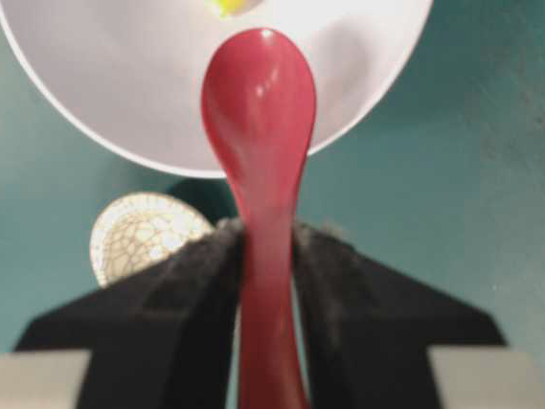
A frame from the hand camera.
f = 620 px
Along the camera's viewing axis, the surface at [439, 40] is 25.2 centimeters out.
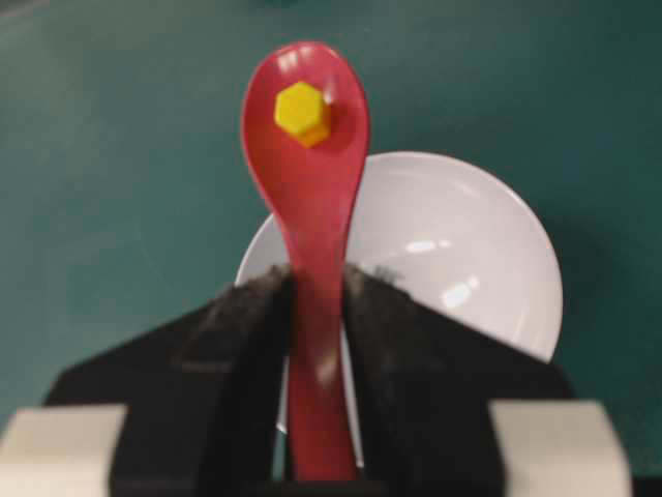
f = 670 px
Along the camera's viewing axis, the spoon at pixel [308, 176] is 17.2 centimeters out.
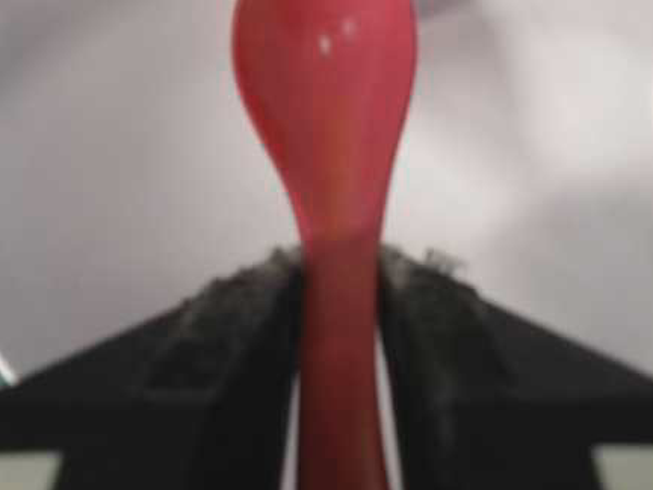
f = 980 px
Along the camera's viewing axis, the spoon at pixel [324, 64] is 17.9 centimeters out.
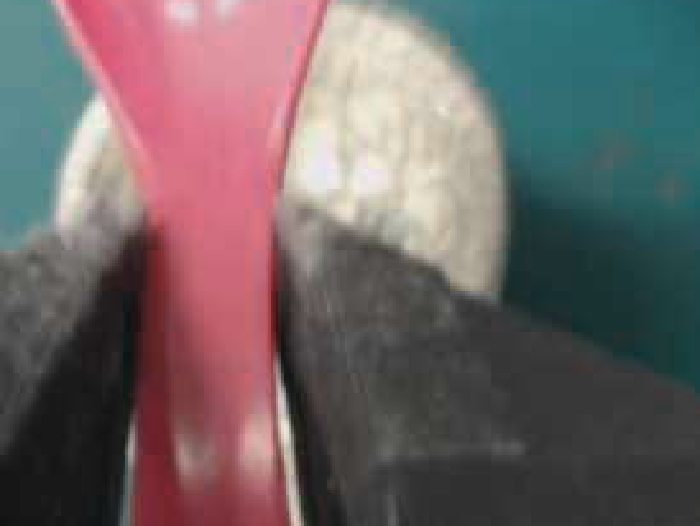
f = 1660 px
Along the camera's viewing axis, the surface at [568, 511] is 8.4 centimeters out.
